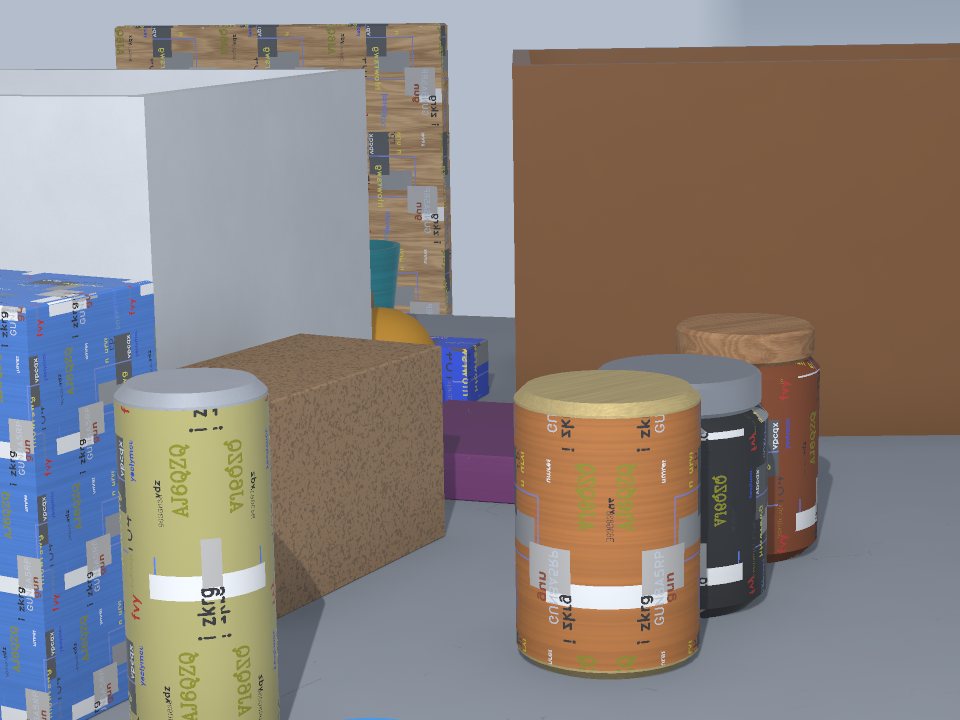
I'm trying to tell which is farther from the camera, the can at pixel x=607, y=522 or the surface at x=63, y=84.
It's the surface at x=63, y=84.
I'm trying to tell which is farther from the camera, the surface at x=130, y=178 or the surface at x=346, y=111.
It's the surface at x=346, y=111.
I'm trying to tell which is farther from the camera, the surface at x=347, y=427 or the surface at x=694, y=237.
It's the surface at x=694, y=237.
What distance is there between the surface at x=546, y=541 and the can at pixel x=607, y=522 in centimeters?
My estimate is 2.7 centimetres.
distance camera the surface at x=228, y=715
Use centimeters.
About 68.1 centimetres.
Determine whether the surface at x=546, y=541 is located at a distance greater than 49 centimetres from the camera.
Yes
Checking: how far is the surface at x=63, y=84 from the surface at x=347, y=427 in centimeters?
My estimate is 39.0 centimetres.
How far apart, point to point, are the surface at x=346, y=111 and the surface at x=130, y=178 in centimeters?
approx 23.2 centimetres
